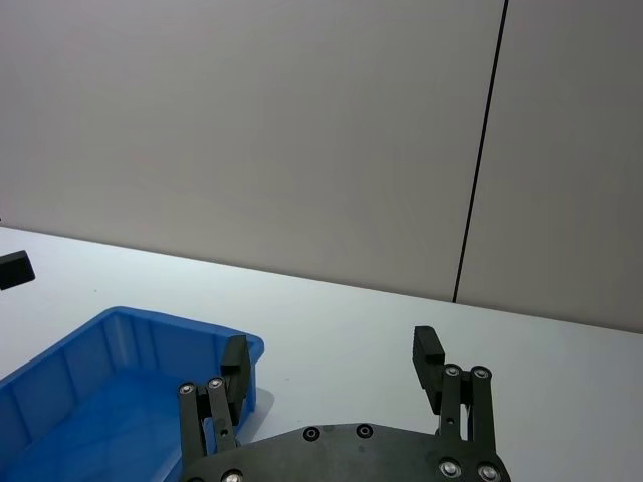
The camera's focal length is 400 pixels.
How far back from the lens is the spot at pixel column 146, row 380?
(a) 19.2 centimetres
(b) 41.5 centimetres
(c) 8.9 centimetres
b
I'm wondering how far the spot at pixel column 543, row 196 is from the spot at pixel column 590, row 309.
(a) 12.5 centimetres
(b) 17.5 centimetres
b
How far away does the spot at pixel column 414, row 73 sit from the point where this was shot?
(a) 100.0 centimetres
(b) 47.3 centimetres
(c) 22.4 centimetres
b
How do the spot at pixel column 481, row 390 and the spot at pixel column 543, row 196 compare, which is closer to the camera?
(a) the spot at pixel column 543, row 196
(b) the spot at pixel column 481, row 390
b
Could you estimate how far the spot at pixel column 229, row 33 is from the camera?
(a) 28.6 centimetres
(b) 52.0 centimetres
b
